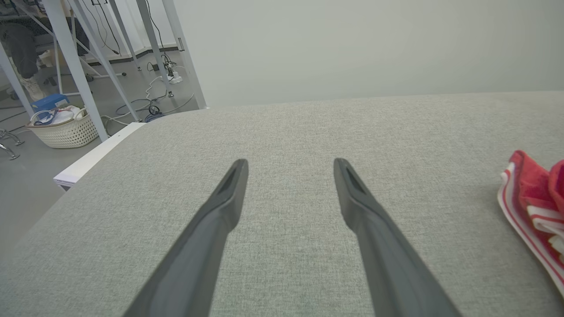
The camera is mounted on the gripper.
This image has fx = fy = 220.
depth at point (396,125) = 306 millimetres.
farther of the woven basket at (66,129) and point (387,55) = The woven basket at (66,129).
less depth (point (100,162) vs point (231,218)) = Point (231,218).
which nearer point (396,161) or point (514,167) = Point (514,167).
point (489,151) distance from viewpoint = 246 millimetres.
